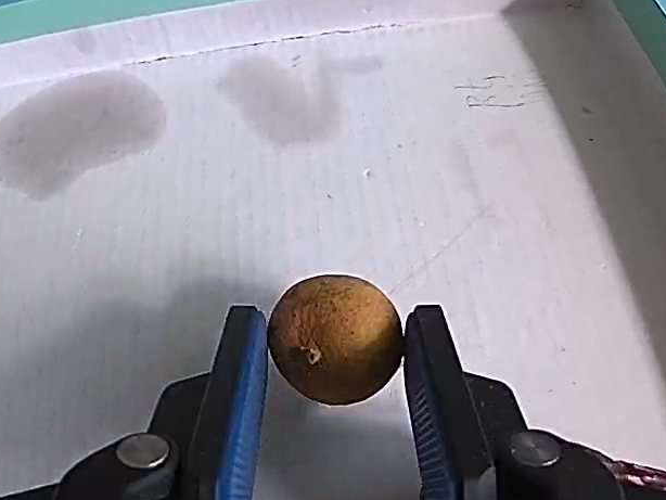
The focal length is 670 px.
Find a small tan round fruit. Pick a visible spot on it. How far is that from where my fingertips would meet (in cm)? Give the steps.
Where the fingertips would meet: at (332, 338), depth ≈ 12.9 cm
Small tan round fruit: at (333, 327), depth ≈ 11.4 cm
Ahead = object depth - fingertip depth = 11.4 - 12.9 = -1.5 cm
Right of the fingertips ≈ 0.0 cm
Down from the fingertips ≈ -0.6 cm
Straight-line distance = sqrt(ahead^2 + right^2 + down^2) = sqrt((-1.5)^2 + 0.0^2 + (-0.6)^2) = 1.6 cm
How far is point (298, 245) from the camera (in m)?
0.16
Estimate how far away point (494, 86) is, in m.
0.19
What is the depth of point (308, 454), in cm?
13.0
